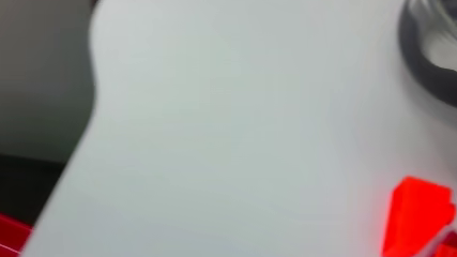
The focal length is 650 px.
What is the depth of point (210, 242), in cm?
26.8
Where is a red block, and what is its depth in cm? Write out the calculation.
Pixel: (423, 210)
Opposite edges: (414, 254), (427, 181)
Size in pixels = √((427 - 414)² + (254 - 181)²) = 74 px
True size ≈ 3.1 cm
Distance = focal length · true size / size in pixels = 650 · 3.1 / 74 = 27.2 cm
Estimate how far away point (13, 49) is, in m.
0.761
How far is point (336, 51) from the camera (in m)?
0.312
